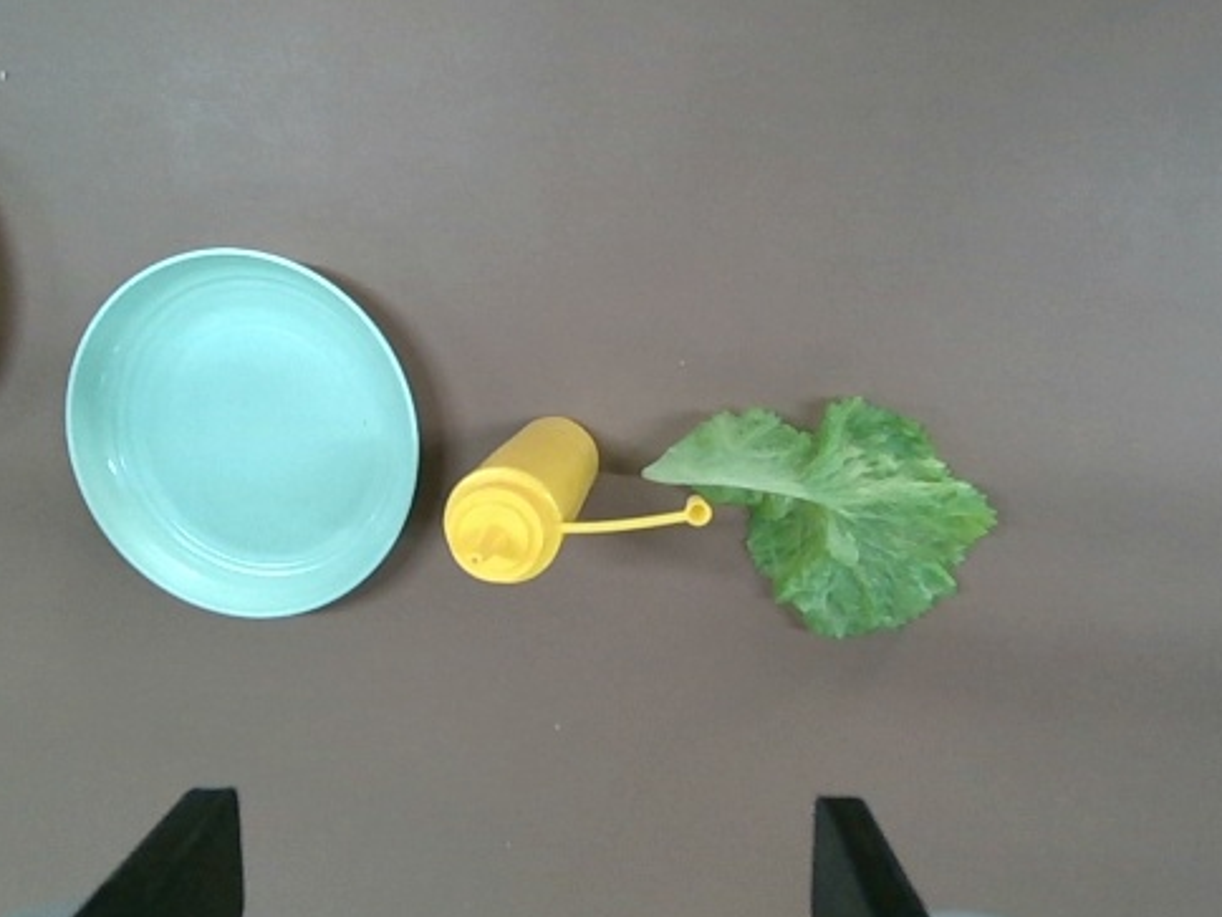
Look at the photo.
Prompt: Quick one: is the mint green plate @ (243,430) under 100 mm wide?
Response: Nope.

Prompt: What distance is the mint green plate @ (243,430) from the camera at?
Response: About 537 mm.

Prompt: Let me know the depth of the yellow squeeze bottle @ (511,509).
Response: About 374 mm.

